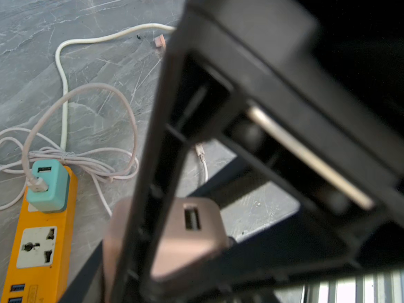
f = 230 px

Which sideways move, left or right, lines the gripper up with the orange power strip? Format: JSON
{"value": "left"}
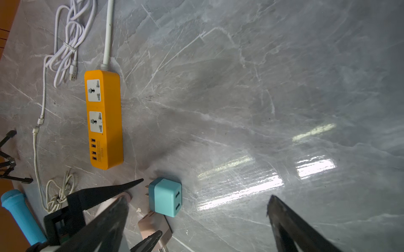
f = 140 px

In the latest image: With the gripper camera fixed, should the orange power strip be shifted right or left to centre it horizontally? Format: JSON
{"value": "right"}
